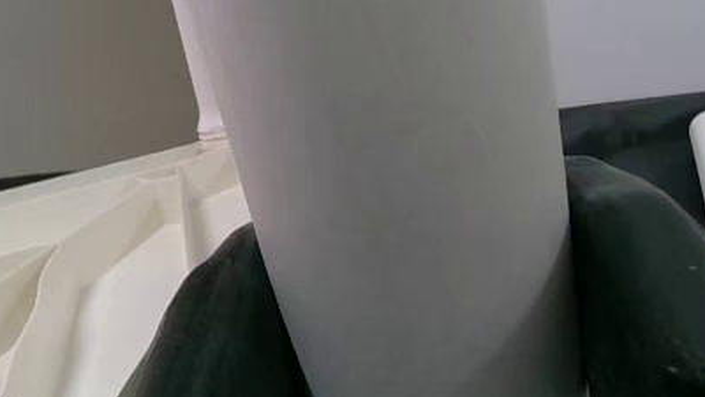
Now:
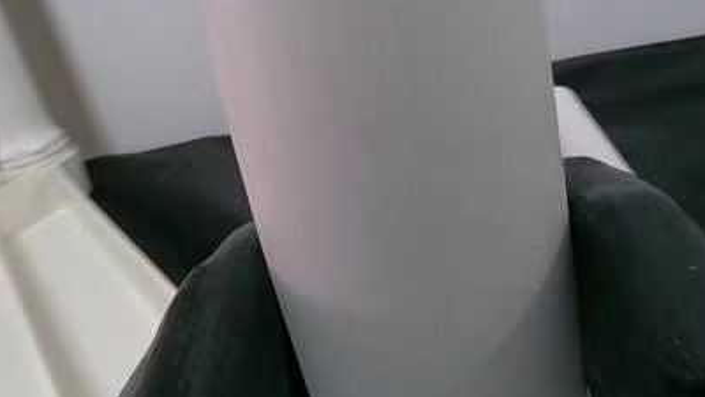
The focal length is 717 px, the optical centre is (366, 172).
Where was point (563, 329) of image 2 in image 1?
on the gripper
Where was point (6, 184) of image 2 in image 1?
[202, 153]
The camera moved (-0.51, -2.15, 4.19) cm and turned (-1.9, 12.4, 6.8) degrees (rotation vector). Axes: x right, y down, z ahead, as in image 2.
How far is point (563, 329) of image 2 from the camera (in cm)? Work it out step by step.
Match in image 1: it moves with the camera, so can't triangulate
Depth by eye ~ 7.7 cm
